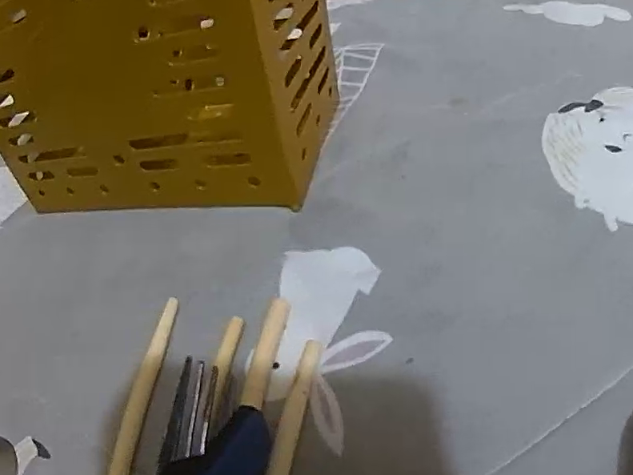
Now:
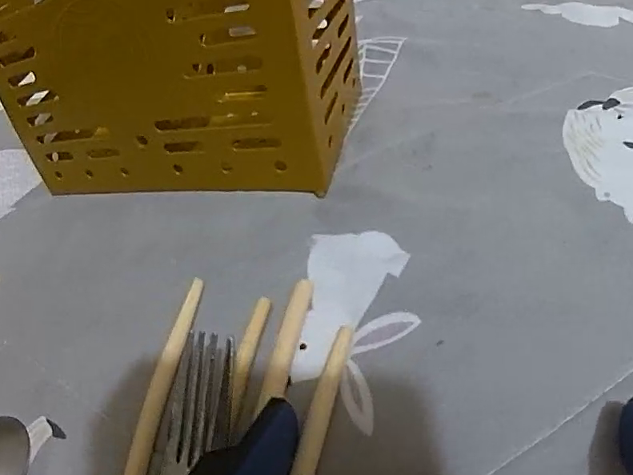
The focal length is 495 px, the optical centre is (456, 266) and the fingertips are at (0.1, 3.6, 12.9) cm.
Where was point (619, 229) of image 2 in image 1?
[599, 237]
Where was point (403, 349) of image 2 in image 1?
[373, 367]
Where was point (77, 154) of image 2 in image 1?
[58, 173]
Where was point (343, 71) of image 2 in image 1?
[318, 81]
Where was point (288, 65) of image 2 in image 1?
[255, 79]
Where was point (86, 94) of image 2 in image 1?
[63, 114]
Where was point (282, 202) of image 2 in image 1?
[256, 217]
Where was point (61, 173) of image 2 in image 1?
[44, 191]
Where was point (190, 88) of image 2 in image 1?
[161, 106]
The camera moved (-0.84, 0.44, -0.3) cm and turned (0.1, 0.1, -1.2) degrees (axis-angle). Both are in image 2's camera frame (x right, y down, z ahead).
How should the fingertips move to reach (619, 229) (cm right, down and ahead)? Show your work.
In image 1: (599, 237)
Lens distortion: too large to triangulate
Depth by eye ≈ 16.3 cm
Right of the camera ≈ 5.6 cm
Down from the camera ≈ -1.3 cm
From the fingertips = (right, down, depth) − fingertips = (5.6, -1.3, 16.3) − (0.1, 3.6, 12.9) = (5.5, -4.9, 3.4) cm
Would the fingertips close on that exact spot? no
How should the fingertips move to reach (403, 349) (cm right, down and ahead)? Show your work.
In image 1: (373, 367)
Lens distortion: small
Without the rotation = (373, 367) rotated by (-0.1, -0.1, 1.2) degrees = (370, 366)
Parallax in x = 370 − 403 = -33 px
Pixels from centre = 370 − 456 = -86 px
Depth = (focal length × move right − pixels from centre × move ahead) / parallax = (495 × (-0.84) − (-86) × (-0.3)) / (-33) = (-415.8 − 25.8) / (-33) = -441.6 / (-33) = 13.4 cm
Right of the camera = (x − centre x) × depth / focal length = (403 − 456) × 13.4 / 495 = -1.4 cm
Down from the camera = (y − centre y) × depth / focal length = (349 − 266) × 13.4 / 495 = 2.2 cm
From the fingertips = (right, down, depth) − fingertips = (-1.4, 2.2, 13.4) − (0.1, 3.6, 12.9) = (-1.5, -1.4, 0.5) cm
Would the fingertips close on that exact spot? maybe
